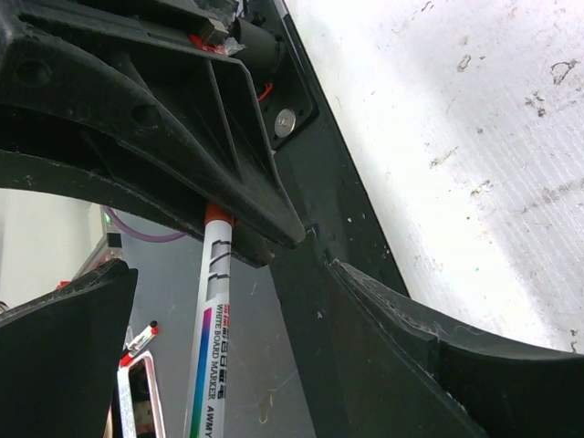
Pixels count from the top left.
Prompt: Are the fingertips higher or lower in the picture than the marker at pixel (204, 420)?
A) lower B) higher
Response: B

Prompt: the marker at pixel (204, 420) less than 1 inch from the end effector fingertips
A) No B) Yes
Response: A

